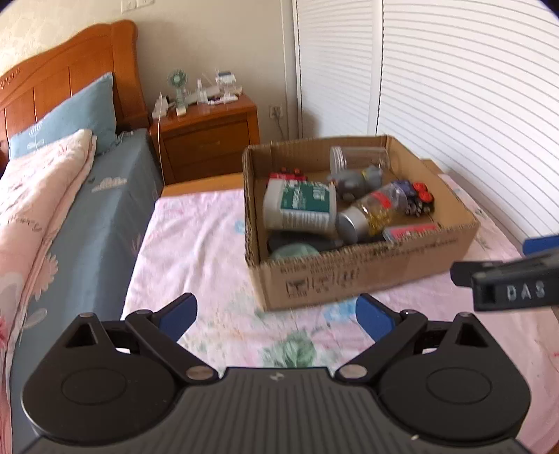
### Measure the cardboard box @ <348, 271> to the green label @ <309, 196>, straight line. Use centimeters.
About 10.6cm.

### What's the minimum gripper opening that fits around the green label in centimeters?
About 5.4cm.

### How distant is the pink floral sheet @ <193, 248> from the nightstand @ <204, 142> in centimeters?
About 85.2cm.

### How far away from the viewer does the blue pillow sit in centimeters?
About 79.8cm.

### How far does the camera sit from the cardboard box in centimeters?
About 23.0cm.

